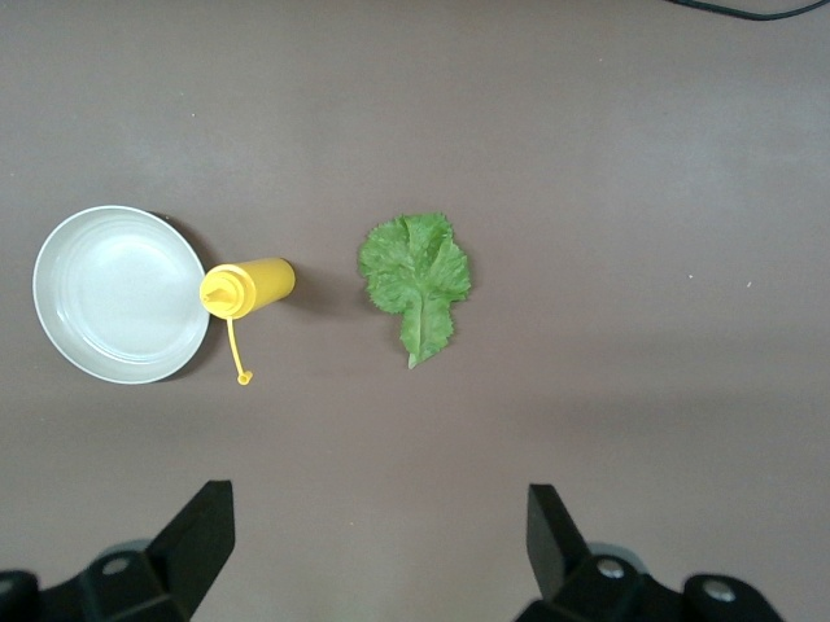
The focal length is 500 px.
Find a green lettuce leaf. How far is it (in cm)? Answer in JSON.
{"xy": [413, 266], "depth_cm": 54.2}
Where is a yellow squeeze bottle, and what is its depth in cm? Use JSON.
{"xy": [235, 290], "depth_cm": 41.7}
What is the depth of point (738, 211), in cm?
53.4
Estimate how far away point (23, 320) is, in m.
0.585
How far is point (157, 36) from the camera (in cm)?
52.5
